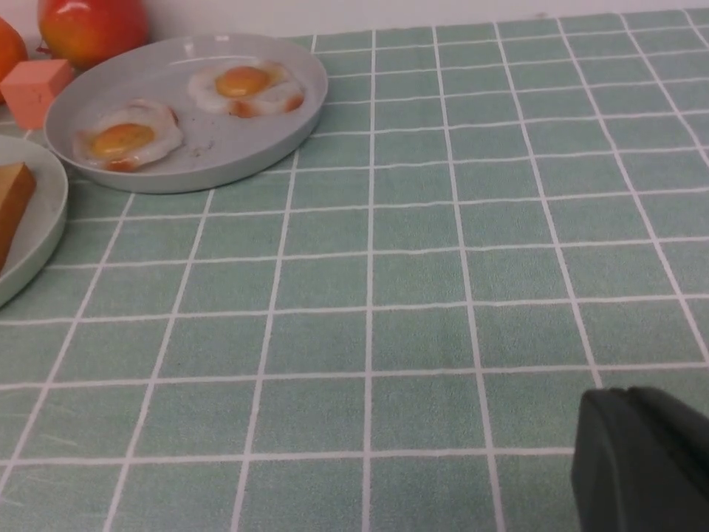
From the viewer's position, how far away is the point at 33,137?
0.47m

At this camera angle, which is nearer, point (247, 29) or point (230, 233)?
point (230, 233)

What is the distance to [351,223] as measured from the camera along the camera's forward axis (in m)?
0.36

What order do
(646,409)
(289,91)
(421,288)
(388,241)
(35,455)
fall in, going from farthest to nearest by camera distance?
1. (289,91)
2. (388,241)
3. (421,288)
4. (35,455)
5. (646,409)

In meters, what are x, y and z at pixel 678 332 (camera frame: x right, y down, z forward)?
(0.139, 0.029, 0.288)

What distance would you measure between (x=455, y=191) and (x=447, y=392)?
0.14 metres

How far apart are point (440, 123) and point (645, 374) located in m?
0.22

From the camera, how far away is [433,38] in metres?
0.53

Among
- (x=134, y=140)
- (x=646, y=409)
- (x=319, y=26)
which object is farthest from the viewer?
(x=319, y=26)

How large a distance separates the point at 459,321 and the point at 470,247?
0.05 meters

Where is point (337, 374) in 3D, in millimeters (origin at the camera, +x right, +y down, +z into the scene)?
(-7, 47, 289)

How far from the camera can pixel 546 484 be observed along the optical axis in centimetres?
24.2

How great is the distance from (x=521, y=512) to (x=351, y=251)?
15.9cm

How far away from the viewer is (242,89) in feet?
1.54

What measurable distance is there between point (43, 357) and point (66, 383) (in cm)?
2.3

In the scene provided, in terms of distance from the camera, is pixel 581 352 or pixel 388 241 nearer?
pixel 581 352

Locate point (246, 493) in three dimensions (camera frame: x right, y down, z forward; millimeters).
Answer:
(-41, 86, 252)

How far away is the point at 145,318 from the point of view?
326 millimetres

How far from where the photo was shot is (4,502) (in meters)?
0.26

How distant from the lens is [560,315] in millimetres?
301

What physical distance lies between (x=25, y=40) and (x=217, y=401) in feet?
1.39

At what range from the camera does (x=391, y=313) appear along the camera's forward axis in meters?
0.31
